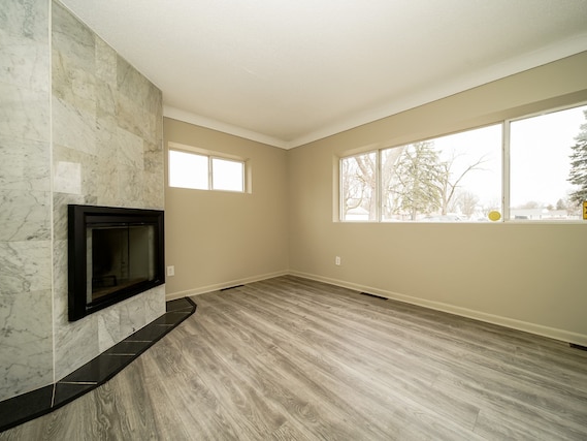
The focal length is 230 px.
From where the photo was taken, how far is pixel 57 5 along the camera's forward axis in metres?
1.64

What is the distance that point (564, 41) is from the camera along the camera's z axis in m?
1.76

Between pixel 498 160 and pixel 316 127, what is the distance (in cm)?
248

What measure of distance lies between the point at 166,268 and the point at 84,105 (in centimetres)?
194

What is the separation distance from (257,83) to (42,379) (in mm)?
2913

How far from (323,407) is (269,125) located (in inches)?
139

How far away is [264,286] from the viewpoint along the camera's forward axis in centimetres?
367

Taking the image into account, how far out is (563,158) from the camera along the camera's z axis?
1919mm

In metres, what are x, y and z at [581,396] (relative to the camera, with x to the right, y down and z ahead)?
(1.70, 1.03, 1.24)

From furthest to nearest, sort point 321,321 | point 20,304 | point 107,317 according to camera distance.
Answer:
point 321,321
point 107,317
point 20,304

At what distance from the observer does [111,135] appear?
80.9 inches

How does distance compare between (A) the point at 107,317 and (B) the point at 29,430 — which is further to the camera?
(A) the point at 107,317

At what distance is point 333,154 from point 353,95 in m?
1.04

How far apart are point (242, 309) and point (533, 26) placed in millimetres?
3694

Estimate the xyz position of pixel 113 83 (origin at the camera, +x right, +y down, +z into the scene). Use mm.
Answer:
(-1536, -1188, 2078)

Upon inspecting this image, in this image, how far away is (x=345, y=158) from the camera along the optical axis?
3.74 meters

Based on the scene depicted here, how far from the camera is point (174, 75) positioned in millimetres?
2430

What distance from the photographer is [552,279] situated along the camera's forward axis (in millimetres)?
1871

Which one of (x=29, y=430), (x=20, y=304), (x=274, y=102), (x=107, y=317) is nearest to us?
(x=29, y=430)

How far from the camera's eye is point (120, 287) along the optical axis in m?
2.15

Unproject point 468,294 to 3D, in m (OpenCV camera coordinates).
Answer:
(1.89, 0.79, 2.33)

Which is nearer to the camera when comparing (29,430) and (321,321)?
(29,430)
